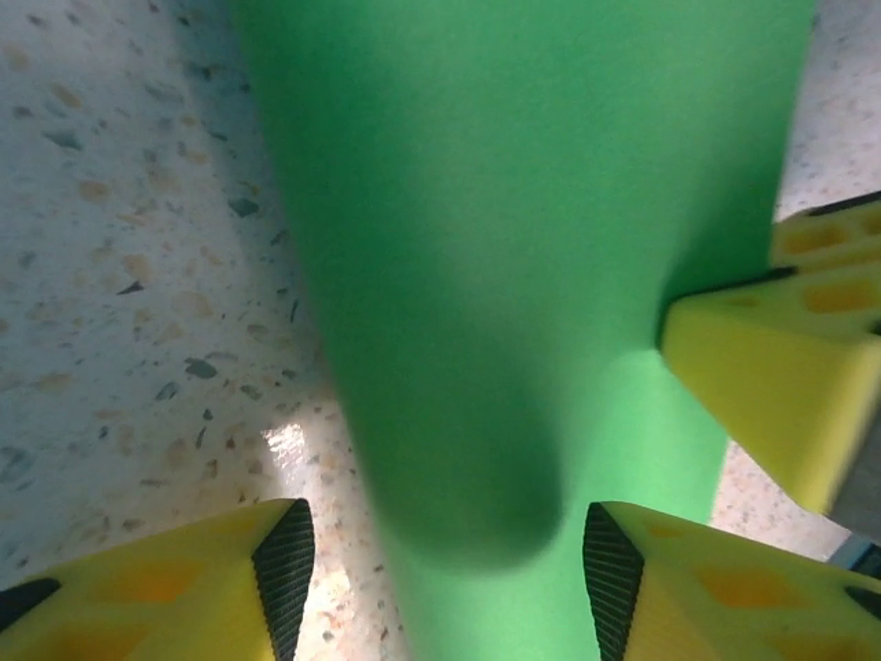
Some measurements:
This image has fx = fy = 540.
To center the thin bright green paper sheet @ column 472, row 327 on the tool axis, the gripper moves 0.4 centimetres right and 3.2 centimetres up.
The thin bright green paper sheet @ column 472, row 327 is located 3.5 centimetres from the end effector's fingertips.
